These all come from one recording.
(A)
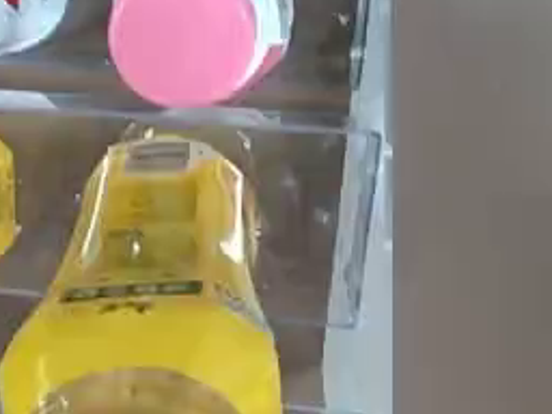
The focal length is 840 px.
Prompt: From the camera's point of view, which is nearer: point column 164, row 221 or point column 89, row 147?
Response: point column 164, row 221

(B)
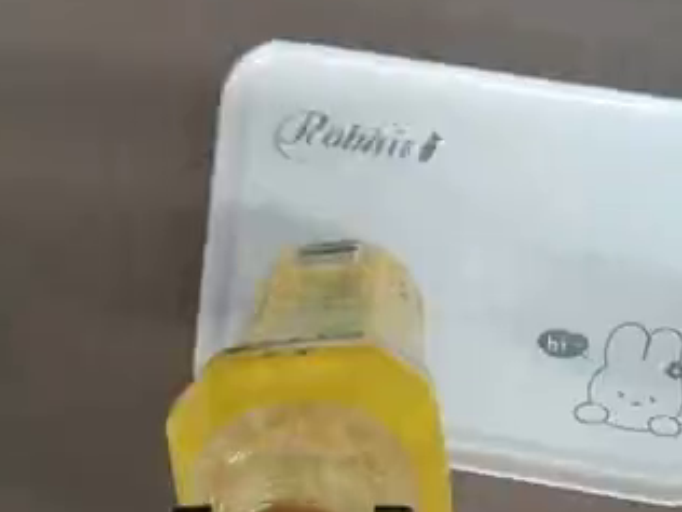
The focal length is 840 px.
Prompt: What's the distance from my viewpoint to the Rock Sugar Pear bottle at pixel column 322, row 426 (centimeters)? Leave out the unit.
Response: 17.4

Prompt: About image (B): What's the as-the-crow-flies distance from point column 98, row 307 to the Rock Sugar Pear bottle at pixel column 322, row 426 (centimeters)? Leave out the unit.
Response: 34.3

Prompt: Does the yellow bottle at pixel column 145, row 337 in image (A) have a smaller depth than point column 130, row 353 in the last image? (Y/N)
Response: Y

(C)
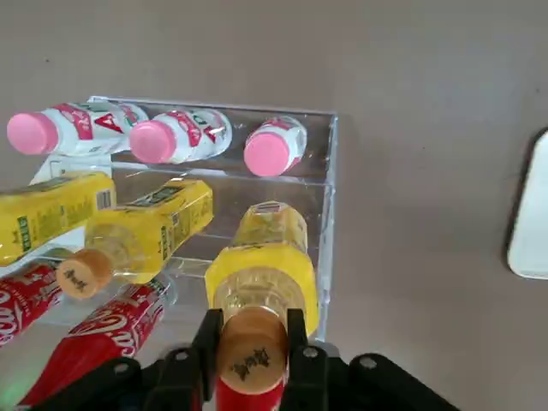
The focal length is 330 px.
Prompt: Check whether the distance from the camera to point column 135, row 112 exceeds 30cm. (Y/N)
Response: Y

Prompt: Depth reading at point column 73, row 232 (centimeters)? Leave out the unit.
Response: 37.3

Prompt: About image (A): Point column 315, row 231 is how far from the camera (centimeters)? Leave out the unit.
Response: 44.4

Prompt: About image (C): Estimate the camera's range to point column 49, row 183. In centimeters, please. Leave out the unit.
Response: 35.2

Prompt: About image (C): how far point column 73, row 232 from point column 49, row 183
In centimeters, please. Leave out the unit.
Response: 5.9

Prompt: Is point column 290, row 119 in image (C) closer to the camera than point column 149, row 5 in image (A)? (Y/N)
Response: N

